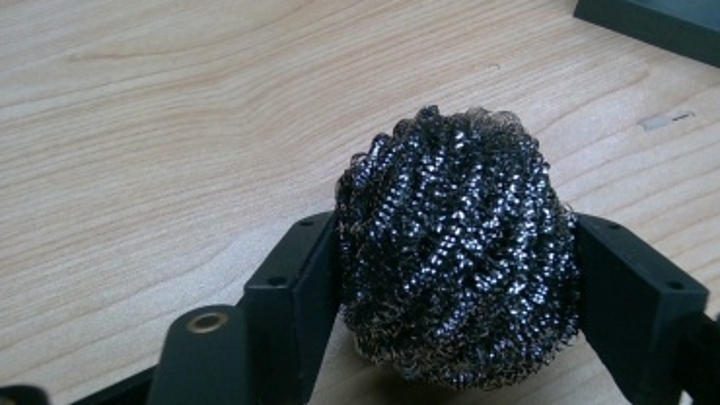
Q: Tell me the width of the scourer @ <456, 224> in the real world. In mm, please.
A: 46
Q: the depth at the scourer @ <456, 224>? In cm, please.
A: 7.4
